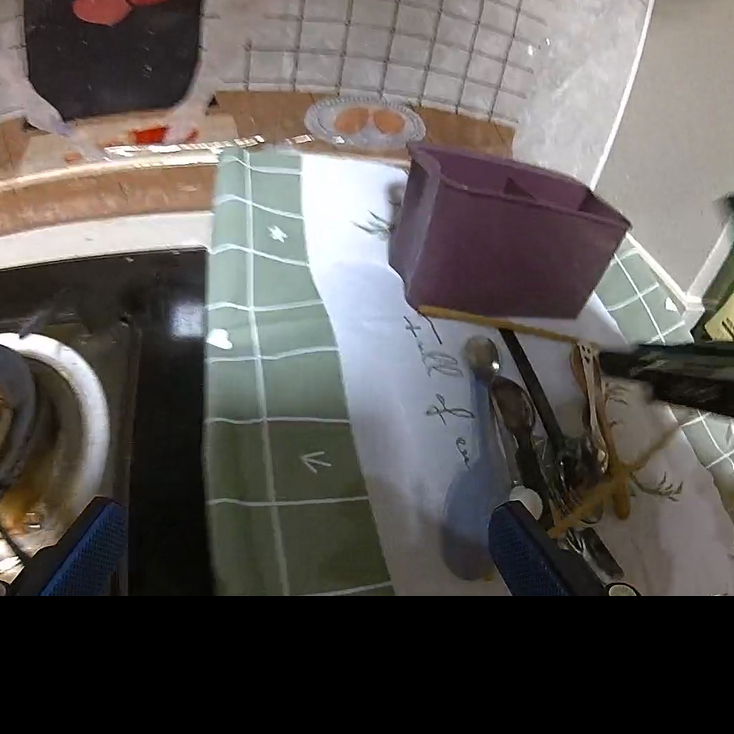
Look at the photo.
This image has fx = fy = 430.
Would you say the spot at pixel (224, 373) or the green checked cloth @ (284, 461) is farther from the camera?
spot at pixel (224, 373)
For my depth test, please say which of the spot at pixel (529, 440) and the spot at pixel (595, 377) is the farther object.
spot at pixel (595, 377)
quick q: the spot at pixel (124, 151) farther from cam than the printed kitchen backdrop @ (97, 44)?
Yes.
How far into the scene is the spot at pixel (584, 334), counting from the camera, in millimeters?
353
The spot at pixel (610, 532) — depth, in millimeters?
203
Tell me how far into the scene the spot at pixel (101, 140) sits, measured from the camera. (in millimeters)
315
